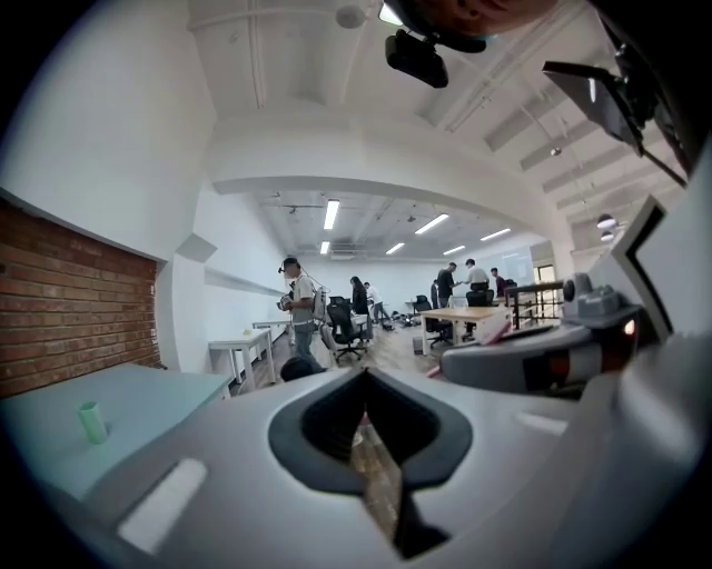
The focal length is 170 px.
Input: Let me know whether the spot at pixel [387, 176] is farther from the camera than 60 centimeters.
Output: yep
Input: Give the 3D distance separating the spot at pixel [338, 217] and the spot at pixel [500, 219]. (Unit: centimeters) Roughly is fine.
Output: About 351 centimeters apart.
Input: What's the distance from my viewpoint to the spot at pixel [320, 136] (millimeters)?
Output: Close to 1317 millimeters.
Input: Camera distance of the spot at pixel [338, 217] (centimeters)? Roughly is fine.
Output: 409 centimeters or so.
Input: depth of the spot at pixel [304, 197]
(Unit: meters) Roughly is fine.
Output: Its depth is about 3.03 meters.
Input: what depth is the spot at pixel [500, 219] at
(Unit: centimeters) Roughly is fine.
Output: 226 centimeters or so.
